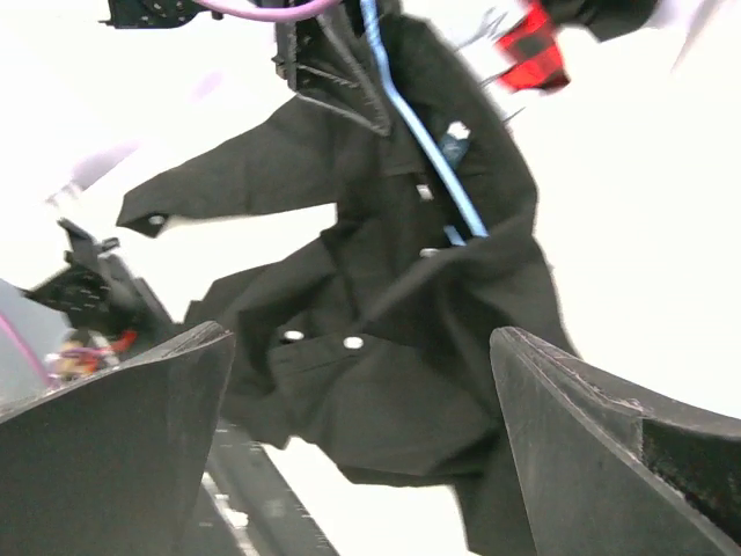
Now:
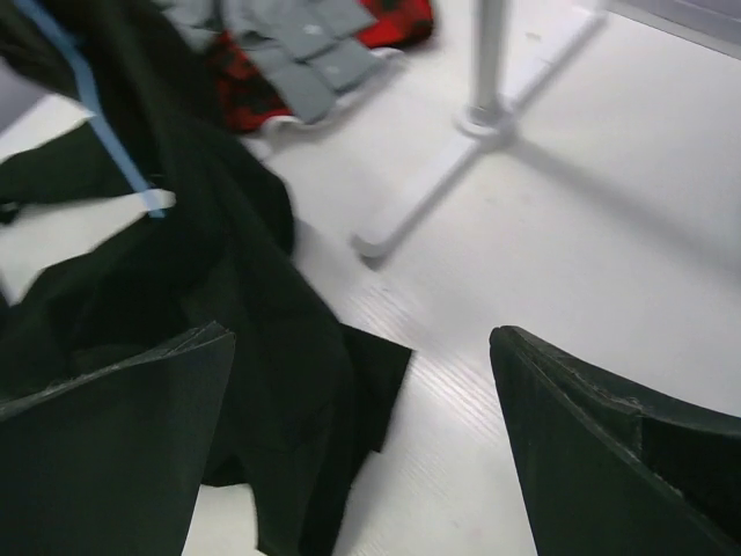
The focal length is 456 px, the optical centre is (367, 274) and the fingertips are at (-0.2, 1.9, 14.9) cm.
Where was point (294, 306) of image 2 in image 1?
[542, 319]
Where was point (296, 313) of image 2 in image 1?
[539, 326]
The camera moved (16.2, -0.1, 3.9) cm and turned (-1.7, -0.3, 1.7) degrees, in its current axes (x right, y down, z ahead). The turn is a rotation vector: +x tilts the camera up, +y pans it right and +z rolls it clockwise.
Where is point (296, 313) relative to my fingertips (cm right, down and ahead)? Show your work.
In image 1: (539, 326)
Lens distortion: small
With the camera's turn undone = (539, 326) rotated by (1.7, 0.3, -1.7) degrees = (543, 307)
Disparity in x = 543 − 296 = 247 px
Pixels from centre = 543 − 367 = 176 px
Depth = (focal length × move right − pixels from centre × move ahead) ÷ disparity = (456 × 16.2 − 176 × 3.9) ÷ 247 = (7387.2 − 686.4) ÷ 247 = 6700.8 ÷ 247 = 27.1 cm
Right of the camera = (x − centre x) × depth ÷ focal length = (296 − 367) × 27.1 ÷ 456 = -4.2 cm
Down from the camera = (y − centre y) × depth ÷ focal length = (313 − 274) × 27.1 ÷ 456 = 2.3 cm
Offset = (right, down, depth) − fingertips = (-4.2, 2.3, 27.1) − (-0.2, 1.9, 14.9) = (-4.0, 0.4, 12.2) cm
Between the fingers? no
